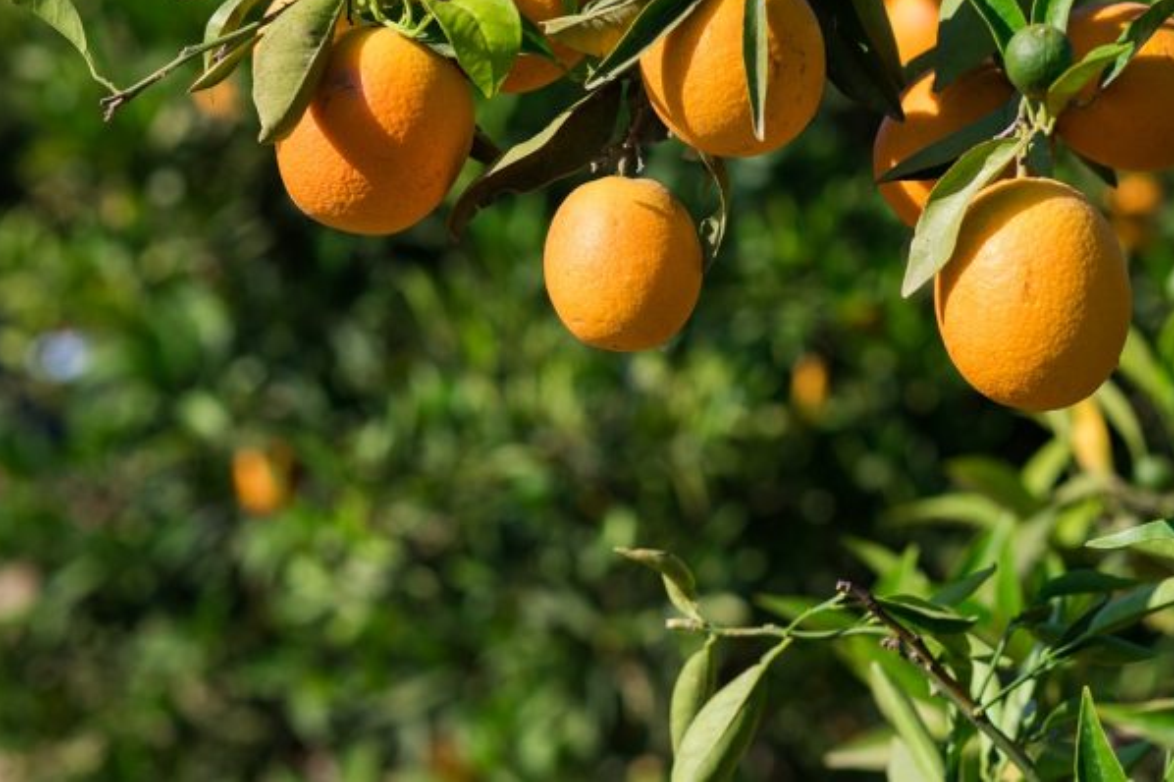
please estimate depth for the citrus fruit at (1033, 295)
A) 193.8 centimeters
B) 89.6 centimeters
B) 89.6 centimeters
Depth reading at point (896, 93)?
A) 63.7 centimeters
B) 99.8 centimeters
B) 99.8 centimeters
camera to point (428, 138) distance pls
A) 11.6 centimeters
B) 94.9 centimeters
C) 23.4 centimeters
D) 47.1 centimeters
B) 94.9 centimeters
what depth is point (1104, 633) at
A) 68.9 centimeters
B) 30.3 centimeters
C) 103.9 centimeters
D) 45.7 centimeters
C) 103.9 centimeters
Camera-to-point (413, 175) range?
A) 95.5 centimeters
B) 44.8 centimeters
A) 95.5 centimeters
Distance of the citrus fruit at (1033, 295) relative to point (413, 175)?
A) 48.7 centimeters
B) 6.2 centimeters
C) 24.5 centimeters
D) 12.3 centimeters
C) 24.5 centimeters
